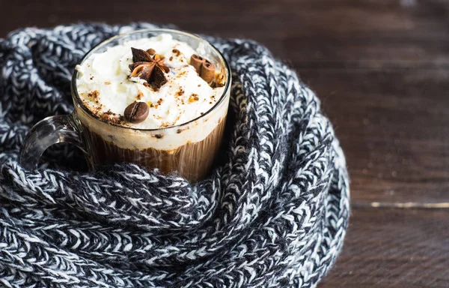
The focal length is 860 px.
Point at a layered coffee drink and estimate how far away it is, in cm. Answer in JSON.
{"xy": [153, 103], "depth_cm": 45.5}
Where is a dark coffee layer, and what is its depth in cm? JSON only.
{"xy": [157, 158], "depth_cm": 46.7}
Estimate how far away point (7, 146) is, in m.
0.507
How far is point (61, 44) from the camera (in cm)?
53.5
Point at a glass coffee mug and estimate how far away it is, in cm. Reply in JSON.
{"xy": [135, 142], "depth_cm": 45.3}
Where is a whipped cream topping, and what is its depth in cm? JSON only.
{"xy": [126, 91], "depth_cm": 45.9}
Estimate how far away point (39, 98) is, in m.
0.521
